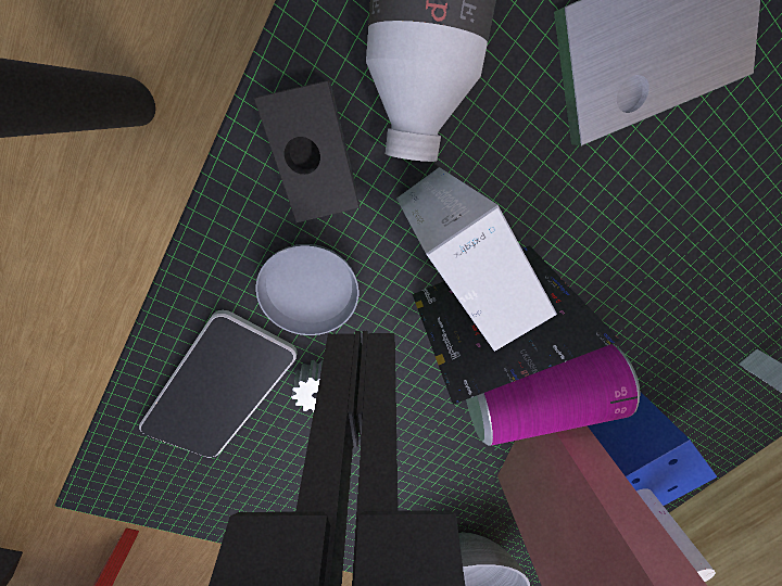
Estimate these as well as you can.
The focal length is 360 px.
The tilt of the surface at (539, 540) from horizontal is 90 degrees.
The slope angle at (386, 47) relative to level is 48 degrees.
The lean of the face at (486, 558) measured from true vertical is 14 degrees.
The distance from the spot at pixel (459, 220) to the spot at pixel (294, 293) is 15cm.
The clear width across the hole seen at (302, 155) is 2cm.
